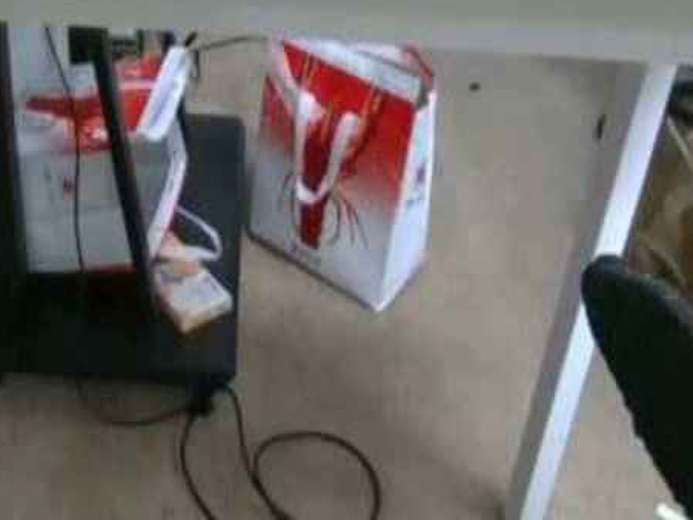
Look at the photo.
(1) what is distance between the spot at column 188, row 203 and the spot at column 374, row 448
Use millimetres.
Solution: approximately 492 mm
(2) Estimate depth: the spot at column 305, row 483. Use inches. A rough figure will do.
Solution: approximately 42 in
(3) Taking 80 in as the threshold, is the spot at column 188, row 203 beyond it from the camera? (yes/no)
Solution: no
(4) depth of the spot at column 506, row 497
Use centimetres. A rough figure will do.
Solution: approximately 111 cm
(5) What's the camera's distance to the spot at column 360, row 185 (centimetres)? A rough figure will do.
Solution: approximately 129 cm
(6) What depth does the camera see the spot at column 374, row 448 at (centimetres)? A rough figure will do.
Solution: approximately 113 cm
